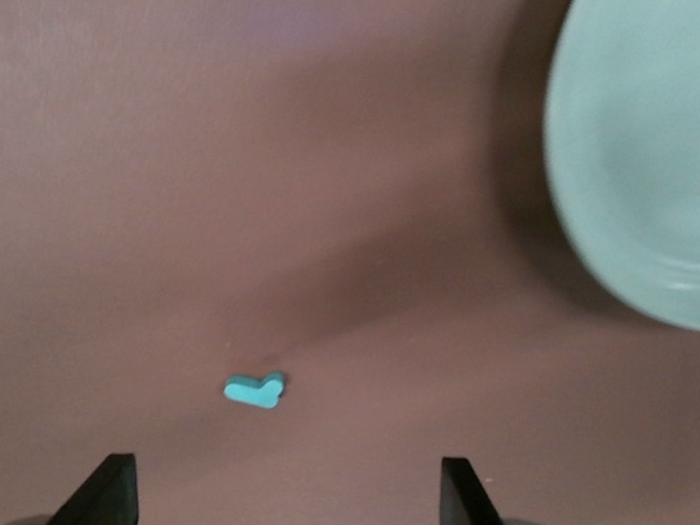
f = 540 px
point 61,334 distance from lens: 23.7 cm
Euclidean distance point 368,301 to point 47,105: 15.3 cm
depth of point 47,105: 20.1 cm
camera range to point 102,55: 19.6 cm
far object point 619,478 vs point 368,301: point 619,478
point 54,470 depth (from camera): 26.6 cm
